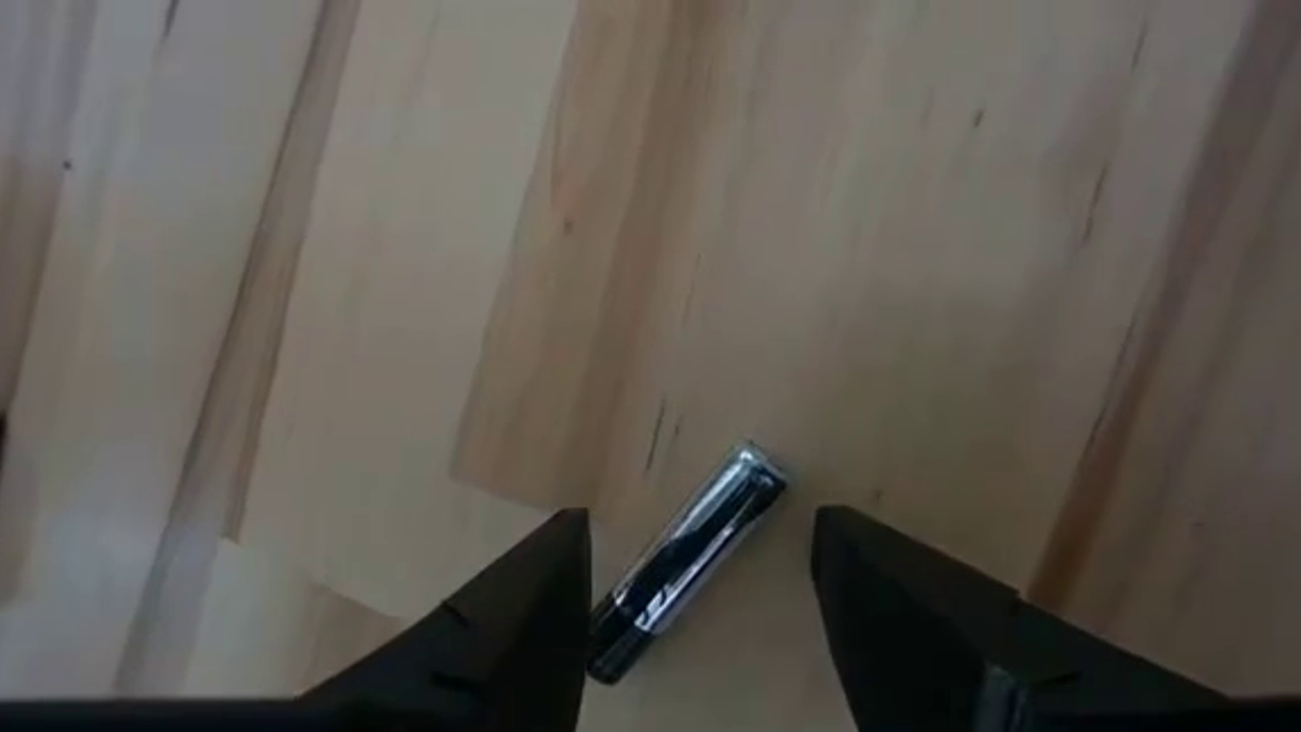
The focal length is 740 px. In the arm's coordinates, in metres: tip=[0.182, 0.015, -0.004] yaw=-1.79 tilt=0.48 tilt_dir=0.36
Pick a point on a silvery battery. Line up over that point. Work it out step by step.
Silvery battery: pixel (687, 563)
Where the gripper would land: (700, 539)
Error right in the image ~ -0.002 m
Error up in the image ~ -0.004 m
Image right, in the arm's axes = (cos(yaw), sin(yaw)) = (cos(-1.79), sin(-1.79)) = (-0.217, -0.976)
Image up, in the arm's axes = (-sin(yaw), cos(yaw)) = (0.976, -0.217)
Move = error right * image right + error up * image up = -0.002 * (-0.217, -0.976) + (-0.004) * (0.976, -0.217) = (-0.003, 0.003) m
Goal = tip + move = (0.182, 0.015) + (-0.003, 0.003) = (0.179, 0.018) m
Distance to move = sqrt((-0.003)**2 + 0.003**2) = 0.004 m
Lined up to begin with (within 0.02 m)? 0.004 < 0.02, so yes
